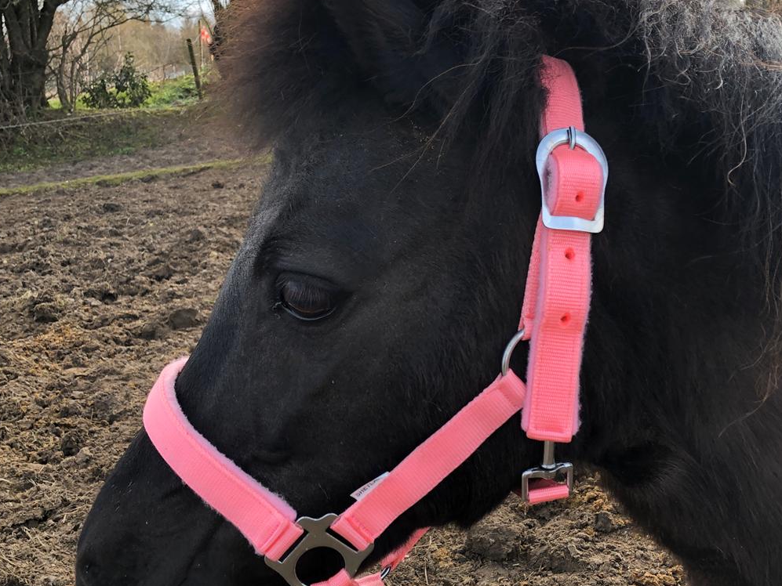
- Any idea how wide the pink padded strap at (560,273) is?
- roughly 3.0 cm
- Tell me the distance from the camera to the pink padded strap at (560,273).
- Around 55.8 cm.
